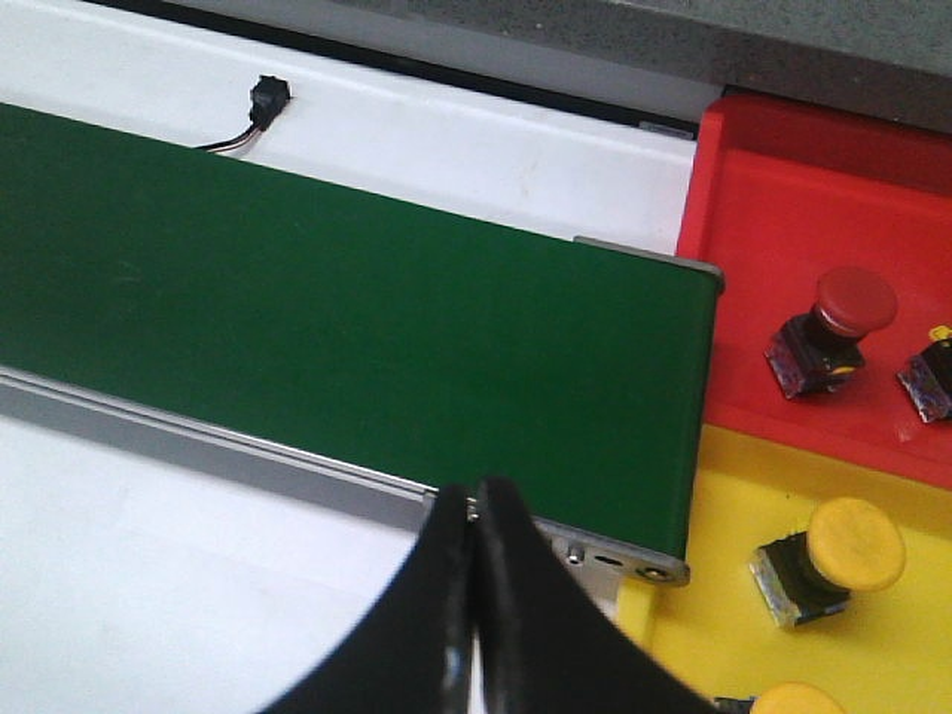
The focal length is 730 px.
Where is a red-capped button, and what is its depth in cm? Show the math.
Pixel: (857, 304)
Opposite edges: (821, 314), (889, 285)
Apparent span = √((889 - 821)² + (314 - 285)²) = 74 px
True span ≈ 3.8 cm
Depth = focal length · true span / apparent span = 730 · 3.8 / 74 = 37.5 cm
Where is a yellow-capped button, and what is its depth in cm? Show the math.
Pixel: (854, 542)
Opposite edges: (806, 543), (903, 543)
Apparent span = 903 - 806 = 97 px
True span ≈ 3.8 cm
Depth = focal length · true span / apparent span = 730 · 3.8 / 97 = 28.6 cm
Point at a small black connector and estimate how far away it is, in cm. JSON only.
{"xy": [272, 92], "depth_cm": 51.8}
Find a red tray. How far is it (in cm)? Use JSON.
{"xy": [801, 192], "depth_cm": 49.6}
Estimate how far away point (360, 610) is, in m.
0.350
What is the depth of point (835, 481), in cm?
37.2
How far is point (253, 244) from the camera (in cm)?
37.4
